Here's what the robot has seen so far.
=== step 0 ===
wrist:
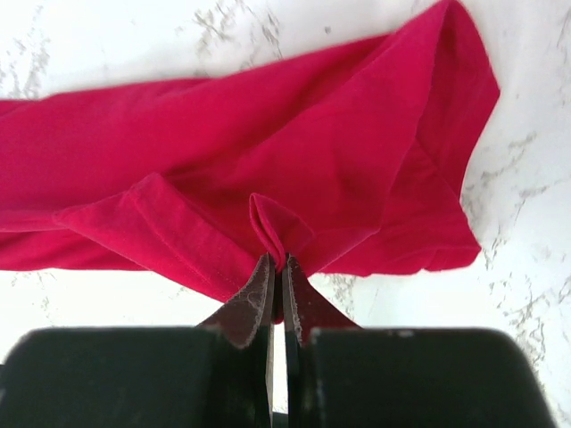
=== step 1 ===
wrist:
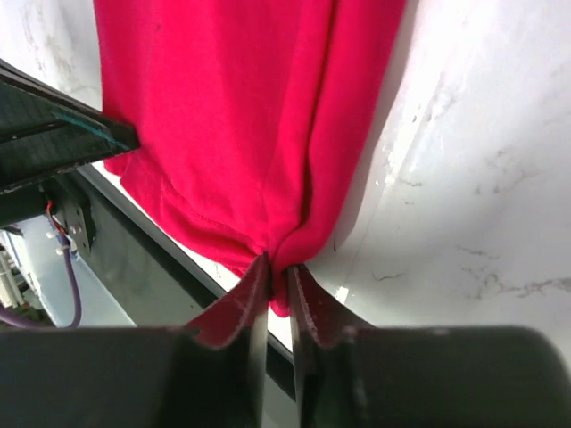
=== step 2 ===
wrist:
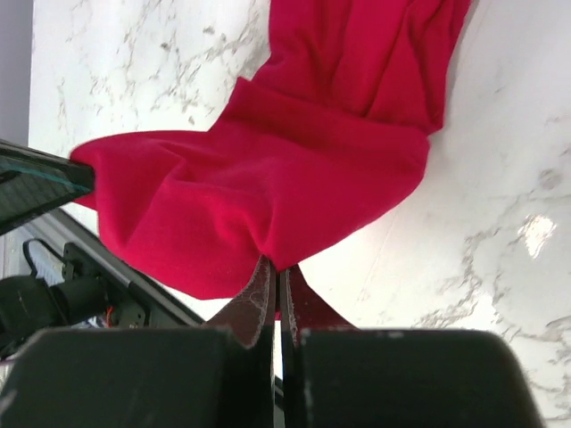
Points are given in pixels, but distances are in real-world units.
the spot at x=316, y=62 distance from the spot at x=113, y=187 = 180 millimeters
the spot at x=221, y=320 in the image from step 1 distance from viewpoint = 81 millimeters
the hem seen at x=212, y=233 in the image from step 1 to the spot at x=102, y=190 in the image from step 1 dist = 166 millimeters
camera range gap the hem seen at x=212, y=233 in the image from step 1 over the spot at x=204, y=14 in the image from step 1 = 41 millimeters
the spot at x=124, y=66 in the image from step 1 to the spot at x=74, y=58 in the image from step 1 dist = 84 millimeters
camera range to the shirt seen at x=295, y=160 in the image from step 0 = 240 millimeters
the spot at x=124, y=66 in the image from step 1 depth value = 178 millimeters
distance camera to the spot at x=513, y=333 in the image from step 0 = 247 millimeters
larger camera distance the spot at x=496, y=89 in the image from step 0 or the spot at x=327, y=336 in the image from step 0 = the spot at x=496, y=89 in the image from step 0
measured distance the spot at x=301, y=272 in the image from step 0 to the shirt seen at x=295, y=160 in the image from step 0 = 133 millimeters
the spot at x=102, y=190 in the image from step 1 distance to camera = 285 millimeters
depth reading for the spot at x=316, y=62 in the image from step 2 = 272 millimeters
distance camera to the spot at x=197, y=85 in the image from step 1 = 145 millimeters
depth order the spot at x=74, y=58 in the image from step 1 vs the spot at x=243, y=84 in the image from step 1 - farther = the spot at x=74, y=58 in the image from step 1
